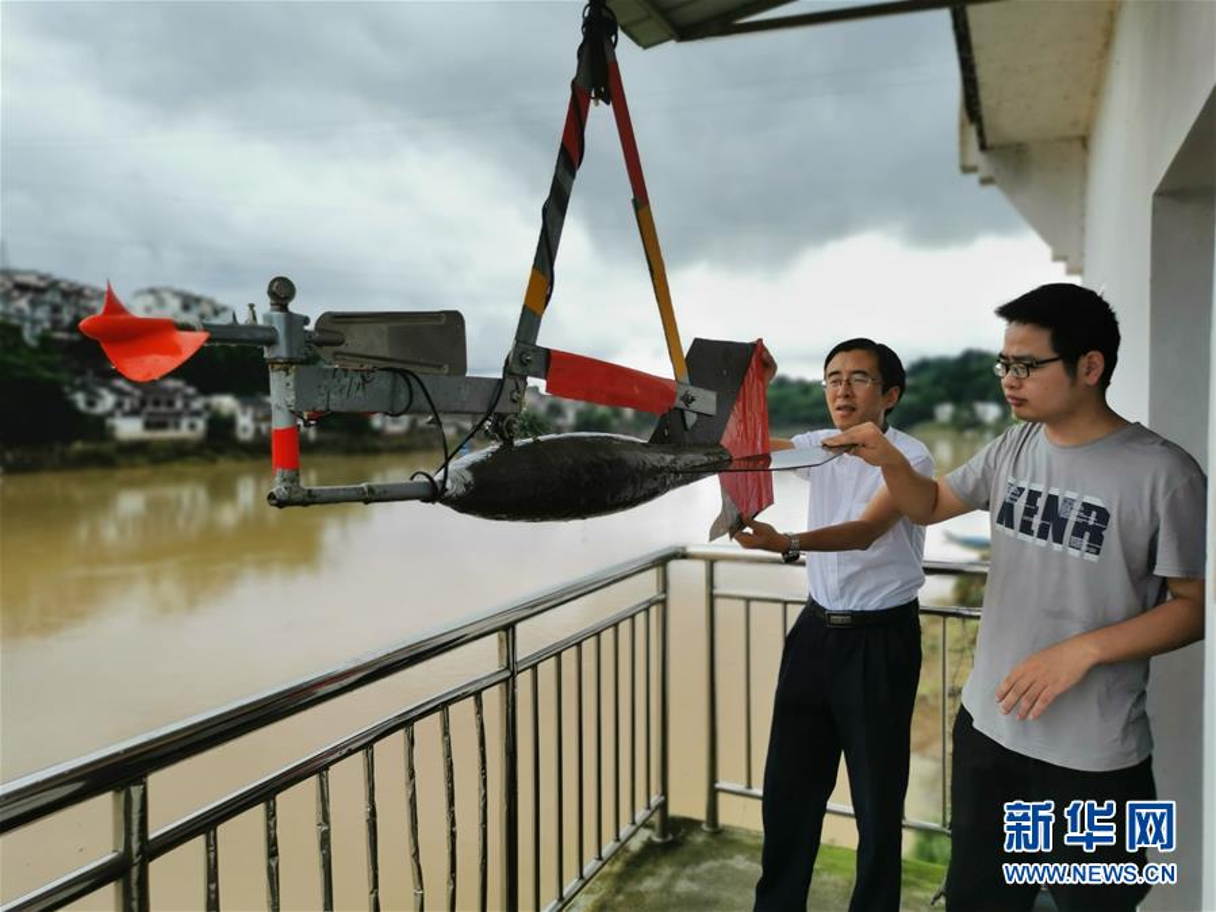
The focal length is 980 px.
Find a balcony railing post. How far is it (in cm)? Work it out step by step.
Pixel: (663, 711)
Edges: (663, 840), (666, 562)
Size in the image = sqrt((666 - 663)^2 + (840 - 562)^2) = 278 px
True size ≈ 98.2 cm
Distance = focal length * true size / size in the image = 980 * 98.2 / 278 = 346.2 cm
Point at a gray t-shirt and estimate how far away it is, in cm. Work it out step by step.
Pixel: (1078, 575)
Edges: (1054, 762), (1097, 440)
Size in the image = sqrt((1097 - 1054)^2 + (762 - 440)^2) = 325 px
True size ≈ 64.0 cm
Distance = focal length * true size / size in the image = 980 * 64.0 / 325 = 193.0 cm
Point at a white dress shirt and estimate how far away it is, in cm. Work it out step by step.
Pixel: (847, 505)
Edges: (836, 430), (870, 610)
Size in the image = sqrt((870 - 836)^2 + (610 - 430)^2) = 183 px
True size ≈ 45.8 cm
Distance = focal length * true size / size in the image = 980 * 45.8 / 183 = 245.3 cm
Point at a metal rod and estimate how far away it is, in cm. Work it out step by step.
Pixel: (310, 767)
Edges: (148, 849), (505, 673)
Size in the image = sqrt((505 - 148)^2 + (849 - 673)^2) = 398 px
True size ≈ 73.5 cm
Distance = focal length * true size / size in the image = 980 * 73.5 / 398 = 181.0 cm
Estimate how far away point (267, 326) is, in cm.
135.0
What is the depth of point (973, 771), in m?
2.069
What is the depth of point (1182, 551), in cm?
180.8
